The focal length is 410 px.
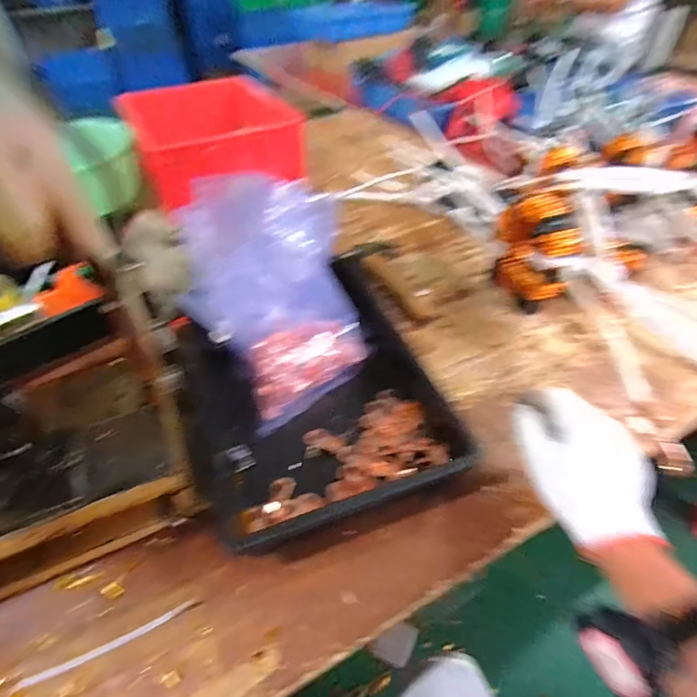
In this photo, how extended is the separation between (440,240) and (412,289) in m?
0.166

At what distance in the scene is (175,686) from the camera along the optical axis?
12.03 inches

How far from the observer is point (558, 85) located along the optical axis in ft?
3.611

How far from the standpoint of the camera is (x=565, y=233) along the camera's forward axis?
534 millimetres

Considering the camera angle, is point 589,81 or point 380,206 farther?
point 589,81

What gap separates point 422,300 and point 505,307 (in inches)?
4.86

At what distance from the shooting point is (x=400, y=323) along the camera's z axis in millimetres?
592

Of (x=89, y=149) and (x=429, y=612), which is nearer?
(x=89, y=149)

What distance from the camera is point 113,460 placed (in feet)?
1.175

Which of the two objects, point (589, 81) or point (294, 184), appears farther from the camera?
point (589, 81)

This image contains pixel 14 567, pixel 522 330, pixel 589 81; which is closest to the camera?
pixel 14 567

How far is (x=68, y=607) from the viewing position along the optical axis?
0.347m

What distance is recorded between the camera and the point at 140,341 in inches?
19.11

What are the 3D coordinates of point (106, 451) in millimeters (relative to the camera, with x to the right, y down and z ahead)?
(-217, 92, 361)

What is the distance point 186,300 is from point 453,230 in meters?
0.490

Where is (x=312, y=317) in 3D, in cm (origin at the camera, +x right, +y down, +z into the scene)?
(-4.6, -3.9, 53.2)

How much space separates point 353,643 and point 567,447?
242 mm

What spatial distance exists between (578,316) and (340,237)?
1.370 ft

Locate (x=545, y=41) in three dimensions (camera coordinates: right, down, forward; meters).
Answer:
(0.797, -1.236, 1.735)

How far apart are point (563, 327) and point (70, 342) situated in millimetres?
713

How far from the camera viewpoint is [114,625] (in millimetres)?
338

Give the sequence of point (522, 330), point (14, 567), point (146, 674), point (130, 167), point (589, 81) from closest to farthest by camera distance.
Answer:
point (146, 674) → point (14, 567) → point (522, 330) → point (130, 167) → point (589, 81)

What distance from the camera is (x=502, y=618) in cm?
95.7
